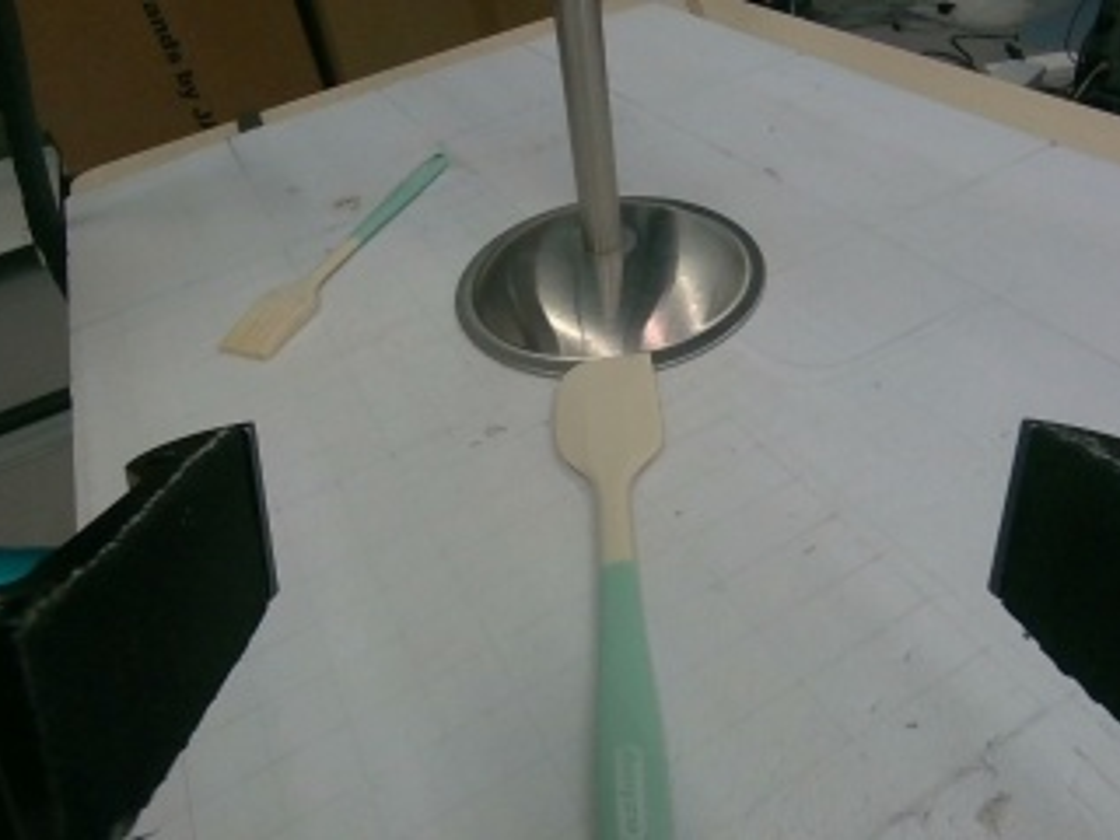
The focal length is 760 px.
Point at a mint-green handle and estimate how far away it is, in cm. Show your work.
Location: (635, 799)
Endpoints: (596, 700), (656, 700)
Span in the image = 656 - 596 = 60 px
Real span ≈ 1.6 cm
Distance from the camera = focal length · real span / span in the image = 760 · 1.6 / 60 = 20.3 cm
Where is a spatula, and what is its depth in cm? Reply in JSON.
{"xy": [607, 418], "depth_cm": 29.2}
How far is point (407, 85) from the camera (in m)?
0.599
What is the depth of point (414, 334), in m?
0.358
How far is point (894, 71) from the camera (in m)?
0.492
